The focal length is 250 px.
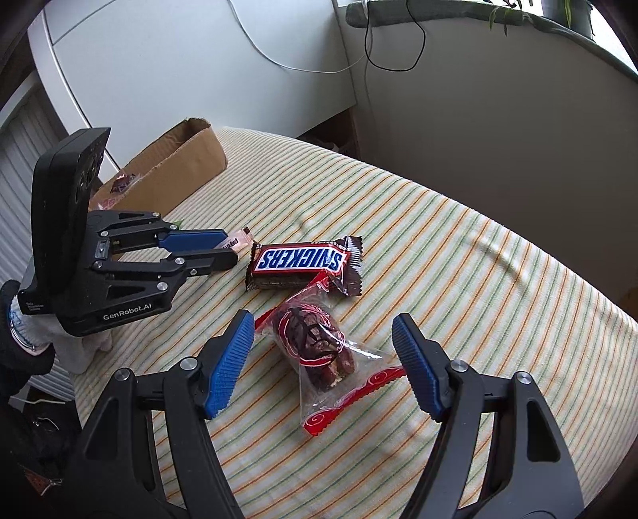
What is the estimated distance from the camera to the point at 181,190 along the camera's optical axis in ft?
0.867

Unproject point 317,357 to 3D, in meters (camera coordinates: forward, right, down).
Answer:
(0.100, -0.001, 0.045)

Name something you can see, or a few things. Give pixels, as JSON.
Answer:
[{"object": "clear red-trimmed sweet bag", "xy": [319, 351]}]

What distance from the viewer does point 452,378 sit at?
0.066m

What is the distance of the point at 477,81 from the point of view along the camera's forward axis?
32.2cm

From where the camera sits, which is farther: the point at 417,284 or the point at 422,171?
the point at 422,171

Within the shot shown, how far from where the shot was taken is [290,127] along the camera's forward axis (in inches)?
21.82

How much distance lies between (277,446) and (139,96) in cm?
52.2

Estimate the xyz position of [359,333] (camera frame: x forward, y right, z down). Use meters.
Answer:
(0.134, 0.023, 0.046)

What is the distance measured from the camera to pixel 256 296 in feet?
0.544

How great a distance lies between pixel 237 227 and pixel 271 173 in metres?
0.075

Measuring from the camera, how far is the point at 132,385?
0.055 meters

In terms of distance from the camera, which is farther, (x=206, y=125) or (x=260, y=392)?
(x=206, y=125)

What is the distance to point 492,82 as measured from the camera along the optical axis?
0.298 meters

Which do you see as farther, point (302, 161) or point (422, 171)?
point (422, 171)

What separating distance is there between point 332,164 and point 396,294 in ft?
0.494

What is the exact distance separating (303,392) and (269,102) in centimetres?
56.4

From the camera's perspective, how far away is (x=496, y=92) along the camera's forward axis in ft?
1.009
